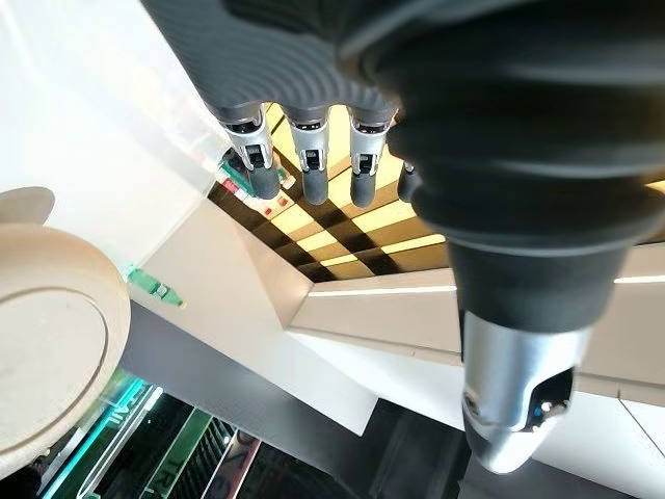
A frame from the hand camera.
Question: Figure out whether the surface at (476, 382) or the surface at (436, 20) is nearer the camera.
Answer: That would be the surface at (436, 20).

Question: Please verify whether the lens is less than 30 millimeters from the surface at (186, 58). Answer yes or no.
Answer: no

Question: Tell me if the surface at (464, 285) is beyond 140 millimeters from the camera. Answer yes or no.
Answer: no

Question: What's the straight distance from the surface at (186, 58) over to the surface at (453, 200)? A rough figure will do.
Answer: Roughly 73 millimeters in a straight line.

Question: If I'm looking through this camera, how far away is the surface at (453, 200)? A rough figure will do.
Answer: Roughly 63 millimeters from the viewpoint.

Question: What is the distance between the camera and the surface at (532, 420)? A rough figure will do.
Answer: It's 84 millimeters away.

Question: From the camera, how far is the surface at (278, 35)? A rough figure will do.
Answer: Its depth is about 68 millimeters.

